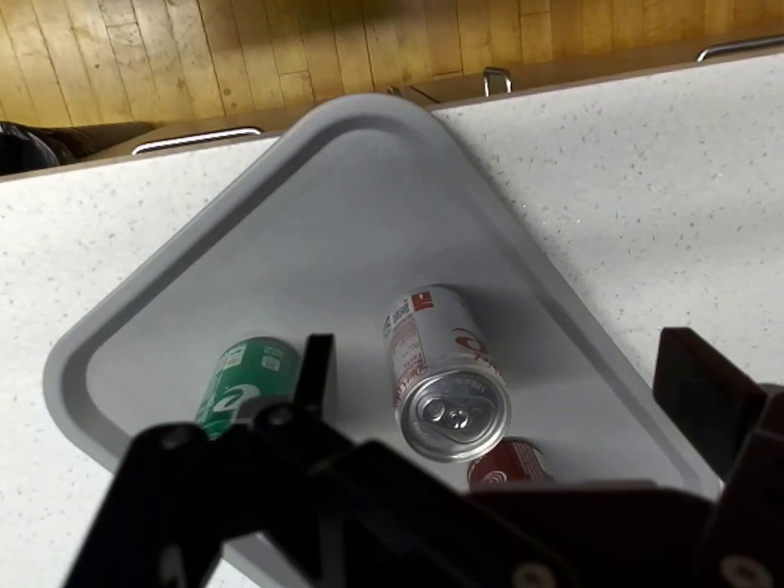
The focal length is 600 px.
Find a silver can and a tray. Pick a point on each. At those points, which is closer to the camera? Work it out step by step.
Silver can: at (449, 386), depth ≈ 28.2 cm
Tray: at (363, 217), depth ≈ 35.5 cm
Comparison: 28.2 < 35.5
Closer to the camera: silver can
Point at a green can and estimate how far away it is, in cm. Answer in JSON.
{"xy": [257, 366], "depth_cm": 34.3}
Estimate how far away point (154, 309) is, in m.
0.369
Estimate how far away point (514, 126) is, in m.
0.343
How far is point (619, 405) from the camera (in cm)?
41.5
